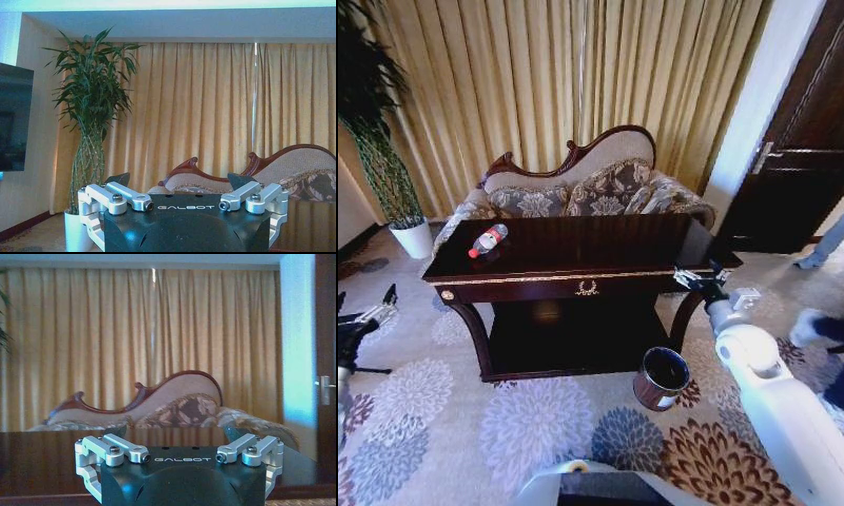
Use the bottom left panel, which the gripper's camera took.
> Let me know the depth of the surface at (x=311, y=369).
The estimated depth of the surface at (x=311, y=369) from the camera is 69.2 inches.
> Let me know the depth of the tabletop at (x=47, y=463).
The estimated depth of the tabletop at (x=47, y=463) from the camera is 19.0 inches.
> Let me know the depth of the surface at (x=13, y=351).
The estimated depth of the surface at (x=13, y=351) from the camera is 94.4 inches.
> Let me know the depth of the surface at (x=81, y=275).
The estimated depth of the surface at (x=81, y=275) from the camera is 96.3 inches.
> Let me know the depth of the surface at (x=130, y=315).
The estimated depth of the surface at (x=130, y=315) from the camera is 97.6 inches.
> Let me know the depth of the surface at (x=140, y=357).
The estimated depth of the surface at (x=140, y=357) from the camera is 96.8 inches.
